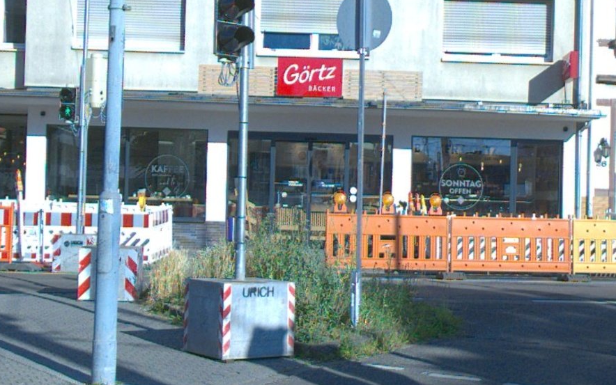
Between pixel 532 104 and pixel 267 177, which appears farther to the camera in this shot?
pixel 267 177

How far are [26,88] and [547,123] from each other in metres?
12.1

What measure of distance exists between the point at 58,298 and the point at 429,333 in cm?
497

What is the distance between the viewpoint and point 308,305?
10208mm

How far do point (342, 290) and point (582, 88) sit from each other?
15.4 m

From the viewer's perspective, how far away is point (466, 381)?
8.69 m

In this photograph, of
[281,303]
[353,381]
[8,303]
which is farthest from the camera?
[8,303]

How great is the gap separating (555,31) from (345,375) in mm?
18253

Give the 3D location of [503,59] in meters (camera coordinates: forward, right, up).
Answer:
(25.75, 4.50, 2.93)

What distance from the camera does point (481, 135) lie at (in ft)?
84.0

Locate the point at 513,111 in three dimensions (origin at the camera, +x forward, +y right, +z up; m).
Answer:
(24.19, 4.45, 1.68)

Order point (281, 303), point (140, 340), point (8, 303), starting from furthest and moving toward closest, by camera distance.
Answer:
point (8, 303) > point (140, 340) > point (281, 303)

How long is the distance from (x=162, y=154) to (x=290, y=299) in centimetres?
2113

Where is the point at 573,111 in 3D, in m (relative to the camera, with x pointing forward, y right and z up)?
(24.43, 5.82, 1.70)

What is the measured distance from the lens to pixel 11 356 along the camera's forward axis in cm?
935

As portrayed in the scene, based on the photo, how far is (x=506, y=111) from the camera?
24202 millimetres

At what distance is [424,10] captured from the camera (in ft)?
83.9

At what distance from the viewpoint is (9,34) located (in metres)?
30.1

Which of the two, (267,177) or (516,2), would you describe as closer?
(516,2)

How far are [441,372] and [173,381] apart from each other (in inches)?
86.0

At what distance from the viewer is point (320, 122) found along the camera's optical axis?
25.7 metres

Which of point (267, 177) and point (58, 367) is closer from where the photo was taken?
point (58, 367)

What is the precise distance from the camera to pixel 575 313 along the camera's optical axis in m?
13.7
